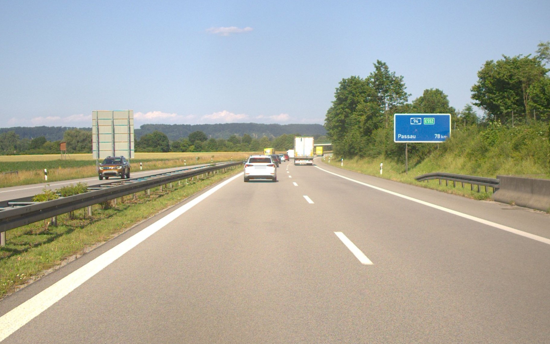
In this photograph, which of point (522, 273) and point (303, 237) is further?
point (303, 237)

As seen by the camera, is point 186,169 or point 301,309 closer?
point 301,309

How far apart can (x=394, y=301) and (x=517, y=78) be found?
5366cm

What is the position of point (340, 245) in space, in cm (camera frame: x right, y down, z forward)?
(107, 121, 1718)

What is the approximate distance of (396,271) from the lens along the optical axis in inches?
528

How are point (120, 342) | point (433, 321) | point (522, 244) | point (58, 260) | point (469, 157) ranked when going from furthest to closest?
point (469, 157) → point (522, 244) → point (58, 260) → point (433, 321) → point (120, 342)

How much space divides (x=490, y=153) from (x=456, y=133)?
16.8 metres

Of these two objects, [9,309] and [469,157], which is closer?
[9,309]

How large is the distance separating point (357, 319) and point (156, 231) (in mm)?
10366

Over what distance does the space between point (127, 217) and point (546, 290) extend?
1242cm

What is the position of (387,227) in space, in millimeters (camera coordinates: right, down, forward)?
(2293, 1124, 21220)

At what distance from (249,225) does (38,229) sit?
4.43 m

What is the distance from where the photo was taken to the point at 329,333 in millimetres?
8783

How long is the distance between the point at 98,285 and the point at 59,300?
3.87 feet

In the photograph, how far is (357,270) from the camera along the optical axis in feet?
44.2

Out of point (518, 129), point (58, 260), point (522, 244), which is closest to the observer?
point (58, 260)

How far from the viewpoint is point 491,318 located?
31.7ft

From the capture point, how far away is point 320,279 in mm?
12507

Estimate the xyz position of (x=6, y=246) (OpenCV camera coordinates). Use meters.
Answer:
(-3.98, 1.10, 15.42)

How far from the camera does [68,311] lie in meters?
9.78

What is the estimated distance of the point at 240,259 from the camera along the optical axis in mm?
14800

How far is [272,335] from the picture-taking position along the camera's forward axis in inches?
342

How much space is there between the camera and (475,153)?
2394 inches
